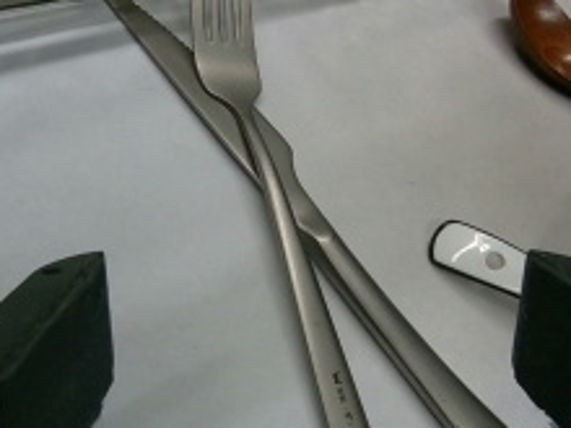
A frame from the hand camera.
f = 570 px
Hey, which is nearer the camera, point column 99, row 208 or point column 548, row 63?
point column 99, row 208

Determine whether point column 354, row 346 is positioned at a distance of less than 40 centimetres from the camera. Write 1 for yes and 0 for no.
1

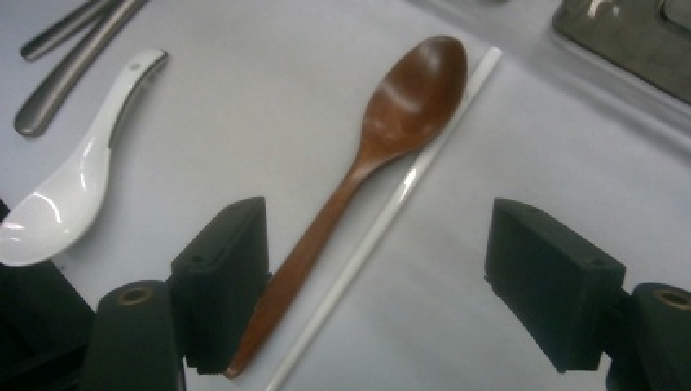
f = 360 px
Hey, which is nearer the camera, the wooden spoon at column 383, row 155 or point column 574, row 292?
point column 574, row 292

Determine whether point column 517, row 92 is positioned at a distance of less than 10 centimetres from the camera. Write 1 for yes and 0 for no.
0

